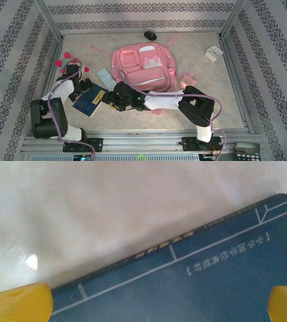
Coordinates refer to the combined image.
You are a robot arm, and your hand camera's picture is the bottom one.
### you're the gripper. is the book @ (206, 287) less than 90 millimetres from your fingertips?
yep

